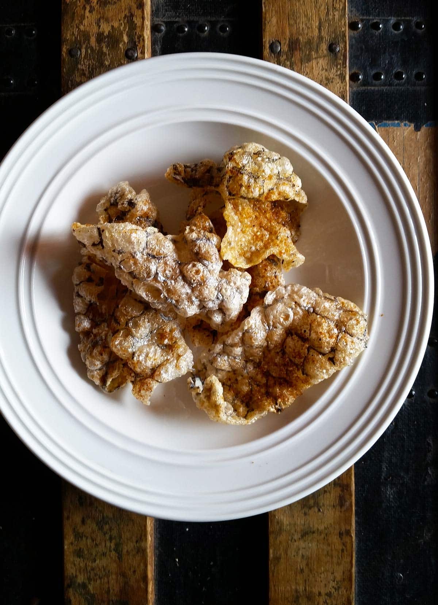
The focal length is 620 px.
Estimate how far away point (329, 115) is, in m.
0.299
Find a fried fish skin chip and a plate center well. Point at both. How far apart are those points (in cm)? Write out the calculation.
Fried fish skin chip: at (277, 354), depth ≈ 29.3 cm
Plate center well: at (171, 204), depth ≈ 31.4 cm
Difference across the image ≈ 9.0 cm
Depth difference = 31.4 - 29.3 = 2.1 cm
Distance = √(difference across the image² + depth difference²) = √(9.0² + 2.1²) = 9.2 cm
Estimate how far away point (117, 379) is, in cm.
30.6
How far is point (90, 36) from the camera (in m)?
0.317
